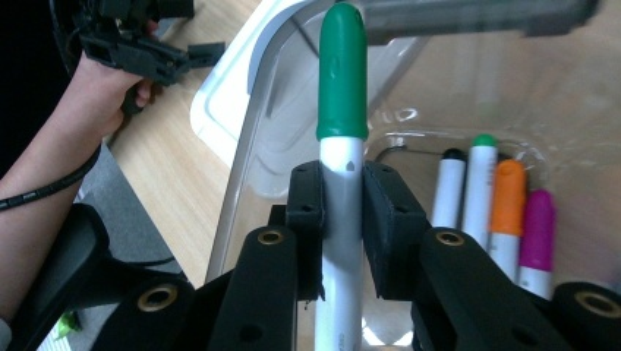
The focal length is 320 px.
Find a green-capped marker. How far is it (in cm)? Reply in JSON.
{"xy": [340, 94], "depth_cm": 9.5}
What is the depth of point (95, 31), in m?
0.28
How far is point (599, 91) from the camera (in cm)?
20.4
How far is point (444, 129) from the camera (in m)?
0.24
